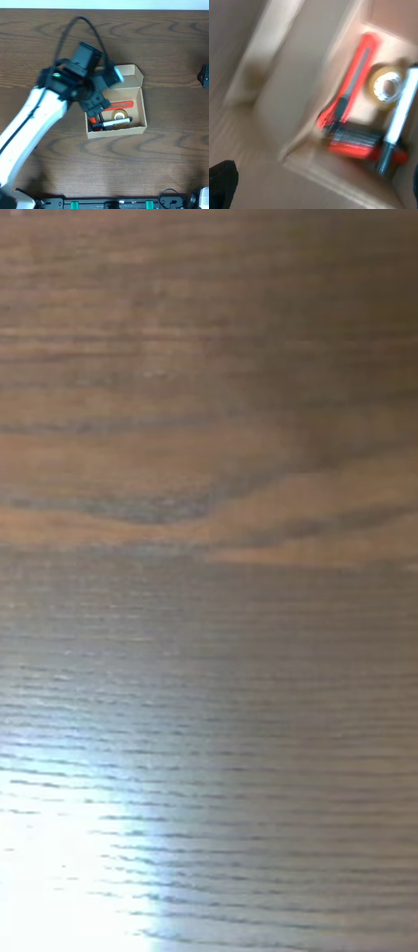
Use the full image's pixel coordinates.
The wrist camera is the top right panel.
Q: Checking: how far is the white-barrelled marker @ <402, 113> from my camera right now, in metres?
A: 0.237 m.
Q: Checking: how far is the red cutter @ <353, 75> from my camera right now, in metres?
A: 0.261 m.
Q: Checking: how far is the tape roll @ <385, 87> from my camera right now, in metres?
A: 0.251 m.
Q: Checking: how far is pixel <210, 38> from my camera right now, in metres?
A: 0.308 m.
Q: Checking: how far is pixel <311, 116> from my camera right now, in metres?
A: 0.229 m.
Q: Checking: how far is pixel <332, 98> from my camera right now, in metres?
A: 0.270 m.
